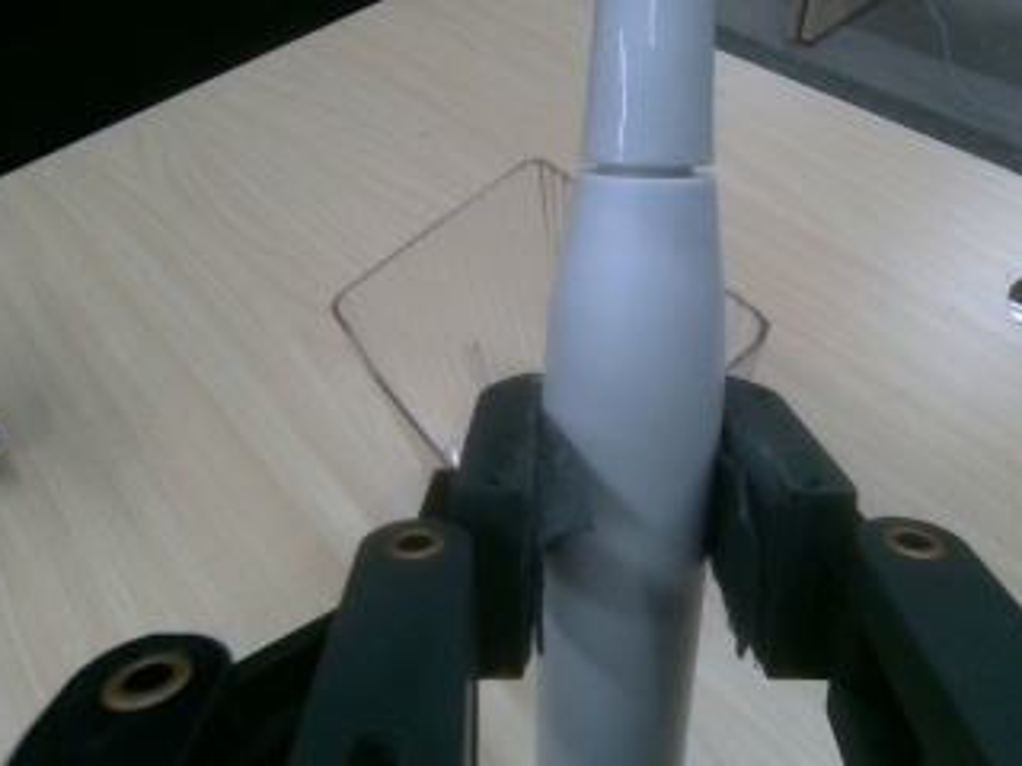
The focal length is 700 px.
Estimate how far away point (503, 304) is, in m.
0.276
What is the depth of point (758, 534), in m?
0.079
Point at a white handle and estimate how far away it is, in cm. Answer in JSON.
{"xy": [637, 288], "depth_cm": 8.1}
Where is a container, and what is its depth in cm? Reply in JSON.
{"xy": [394, 320], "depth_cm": 24.6}
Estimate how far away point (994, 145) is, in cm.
115.1
